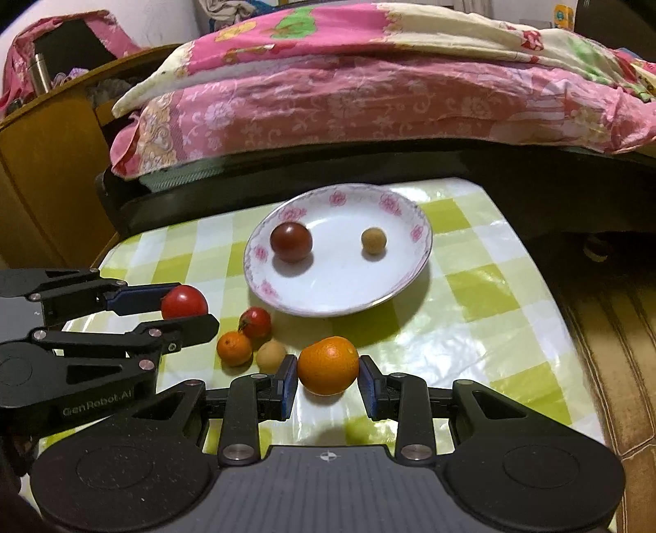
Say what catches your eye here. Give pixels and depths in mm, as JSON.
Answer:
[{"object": "plate", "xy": [282, 301], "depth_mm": 264}, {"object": "orange", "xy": [328, 366], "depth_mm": 131}]

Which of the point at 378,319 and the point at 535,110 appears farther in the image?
the point at 535,110

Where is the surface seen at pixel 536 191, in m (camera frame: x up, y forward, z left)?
(0.144, 0.359, -0.305)

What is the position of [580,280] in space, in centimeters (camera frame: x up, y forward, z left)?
(2.1, 54.8, -60.2)

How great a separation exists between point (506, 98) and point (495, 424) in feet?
1.287

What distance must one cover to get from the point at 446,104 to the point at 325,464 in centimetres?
38.4

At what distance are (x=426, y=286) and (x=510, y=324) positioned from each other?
85 mm

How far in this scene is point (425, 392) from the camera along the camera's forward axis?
8.5cm

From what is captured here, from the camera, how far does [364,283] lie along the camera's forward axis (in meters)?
0.277

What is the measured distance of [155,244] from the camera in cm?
38.5

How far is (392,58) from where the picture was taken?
0.294 m

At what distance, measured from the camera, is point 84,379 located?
0.091m

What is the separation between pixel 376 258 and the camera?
0.293 meters

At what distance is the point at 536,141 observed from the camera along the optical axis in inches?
12.15

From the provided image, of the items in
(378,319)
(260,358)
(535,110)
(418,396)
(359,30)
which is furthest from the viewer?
(359,30)

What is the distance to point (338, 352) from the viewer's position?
0.439 feet

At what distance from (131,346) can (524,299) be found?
29.1 centimetres

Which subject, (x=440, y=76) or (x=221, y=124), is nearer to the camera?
(x=440, y=76)
